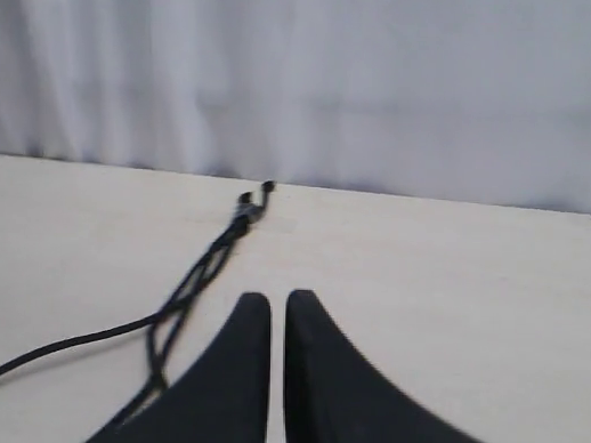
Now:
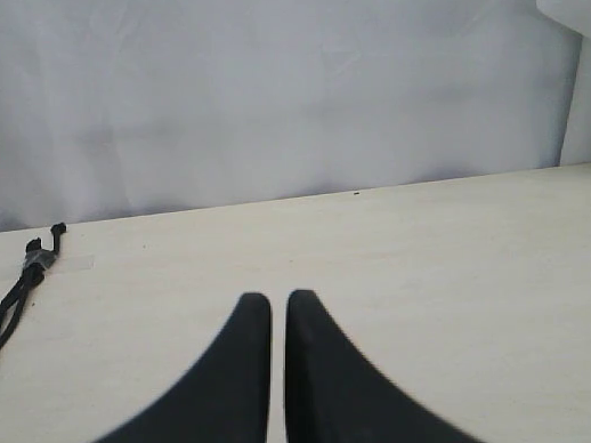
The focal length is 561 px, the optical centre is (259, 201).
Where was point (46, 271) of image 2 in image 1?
[252, 225]
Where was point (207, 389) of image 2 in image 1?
on the gripper
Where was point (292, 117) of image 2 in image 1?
[540, 119]
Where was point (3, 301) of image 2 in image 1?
[212, 245]
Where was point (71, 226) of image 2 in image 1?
[279, 186]
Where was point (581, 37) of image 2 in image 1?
out of view
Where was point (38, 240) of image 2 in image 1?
[250, 193]
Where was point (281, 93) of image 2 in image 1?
[534, 91]
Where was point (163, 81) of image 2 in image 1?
[404, 59]
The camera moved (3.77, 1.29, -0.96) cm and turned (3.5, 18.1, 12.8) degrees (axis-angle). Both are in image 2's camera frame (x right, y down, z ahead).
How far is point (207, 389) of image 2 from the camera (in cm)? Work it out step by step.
In image 1: it moves with the camera, so can't triangulate
Depth: about 7.7 cm
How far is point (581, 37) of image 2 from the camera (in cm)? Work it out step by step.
In image 1: out of view, so can't triangulate
Depth: about 69.4 cm
